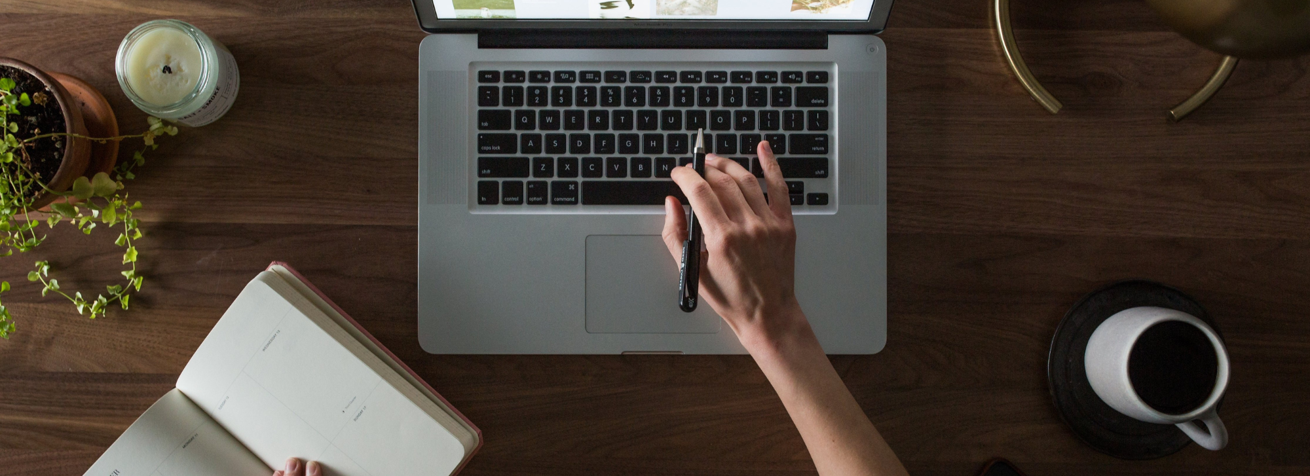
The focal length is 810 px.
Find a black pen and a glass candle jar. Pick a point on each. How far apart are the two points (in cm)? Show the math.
Black pen: pixel (692, 241), depth ~ 57.9 cm
Glass candle jar: pixel (177, 72), depth ~ 62.0 cm
Gap in the image plane ~ 41.3 cm
Depth gap = 62.0 - 57.9 = 4.1 cm
Straight-line distance = sqrt(gap in the image plane**2 + depth gap**2) = sqrt(41.3**2 + 4.1**2) = 41.5 cm
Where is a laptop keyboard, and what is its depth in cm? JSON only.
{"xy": [642, 132], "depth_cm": 63.0}
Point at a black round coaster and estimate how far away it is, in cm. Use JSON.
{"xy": [1075, 374], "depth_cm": 62.6}
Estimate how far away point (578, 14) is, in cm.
60.9
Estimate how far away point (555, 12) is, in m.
0.606
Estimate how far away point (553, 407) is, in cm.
64.9
